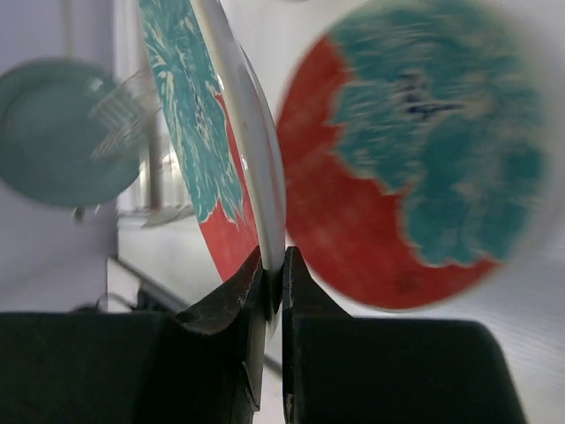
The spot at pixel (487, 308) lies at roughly 0.214 metres from the camera.
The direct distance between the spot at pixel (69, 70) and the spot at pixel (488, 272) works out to 0.586 metres.
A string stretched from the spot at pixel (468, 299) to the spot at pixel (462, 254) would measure 0.037 metres.
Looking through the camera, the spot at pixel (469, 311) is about 0.223 metres away.
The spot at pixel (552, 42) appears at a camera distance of 0.184 metres.
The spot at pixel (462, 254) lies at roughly 0.207 metres from the camera.
